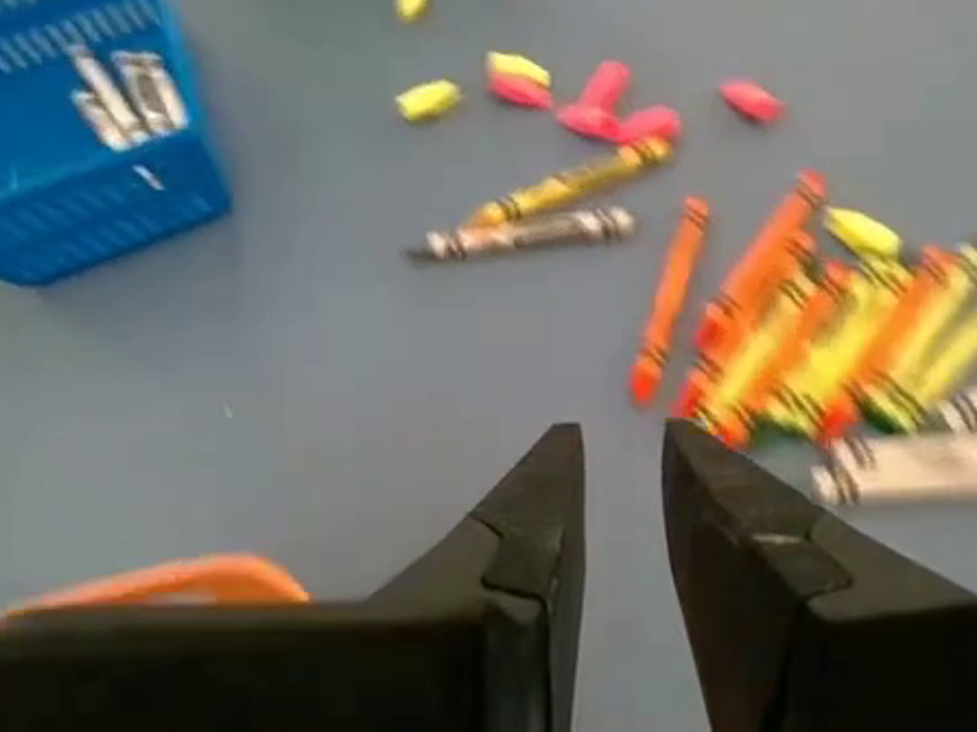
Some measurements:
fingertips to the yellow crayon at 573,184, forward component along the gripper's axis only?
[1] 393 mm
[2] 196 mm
[2]
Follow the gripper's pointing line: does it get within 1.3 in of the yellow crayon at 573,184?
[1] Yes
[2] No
[1]
